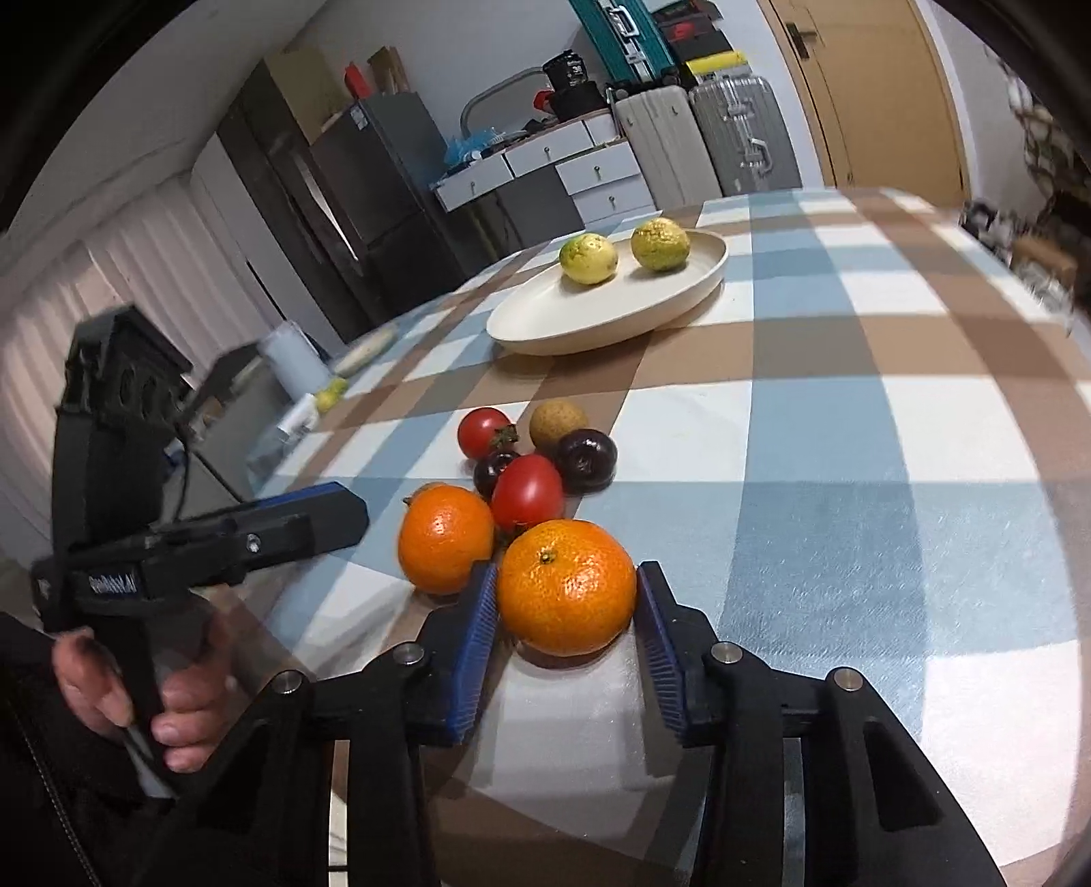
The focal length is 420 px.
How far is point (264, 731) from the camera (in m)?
0.05
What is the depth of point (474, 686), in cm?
8.2
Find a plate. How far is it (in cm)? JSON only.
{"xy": [551, 315], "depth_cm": 33.8}
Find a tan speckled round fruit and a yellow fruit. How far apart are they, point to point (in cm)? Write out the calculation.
Tan speckled round fruit: pixel (558, 417), depth ≈ 18.4 cm
Yellow fruit: pixel (588, 256), depth ≈ 32.5 cm
Offset across the image ≈ 16.2 cm
Depth offset = 32.5 − 18.4 = 14.1 cm
Total distance = √(offset across the image² + depth offset²) = √(16.2² + 14.1²) = 21.5 cm
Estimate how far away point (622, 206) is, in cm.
156.5
